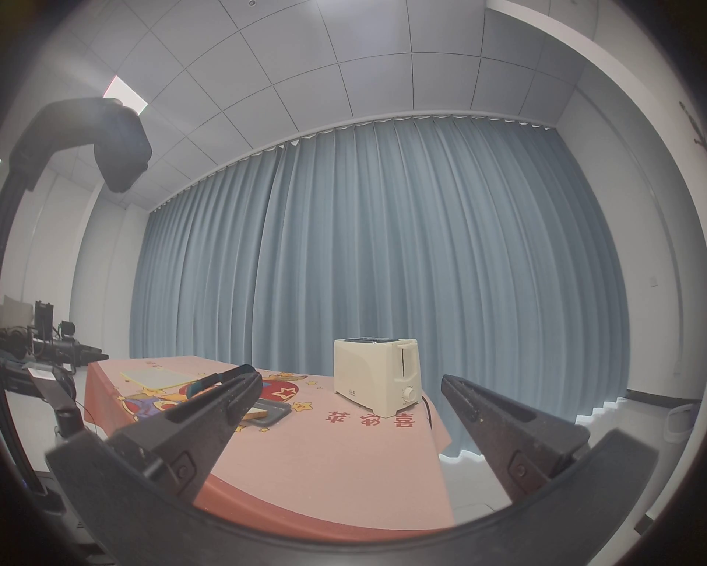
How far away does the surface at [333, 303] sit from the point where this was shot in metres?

1.26m

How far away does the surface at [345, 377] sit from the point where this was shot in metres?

0.47m

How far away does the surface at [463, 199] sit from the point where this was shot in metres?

1.20m

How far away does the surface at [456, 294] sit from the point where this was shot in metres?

1.12m

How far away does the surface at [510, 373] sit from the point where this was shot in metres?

0.92m

